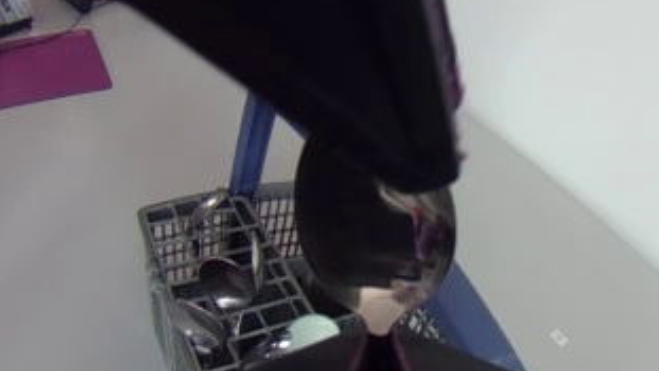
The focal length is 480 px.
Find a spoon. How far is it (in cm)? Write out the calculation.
Position in the image: (378, 232)
Edge pixels: (297, 217), (443, 274)
Apparent size = sqrt((443 - 297)^2 + (274 - 217)^2) = 157 px
Actual size: about 3.6 cm
Distance = focal length * actual size / apparent size = 480 * 3.6 / 157 = 11.0 cm
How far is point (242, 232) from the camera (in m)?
0.28
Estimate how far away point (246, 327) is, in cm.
23.3
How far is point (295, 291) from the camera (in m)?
0.26
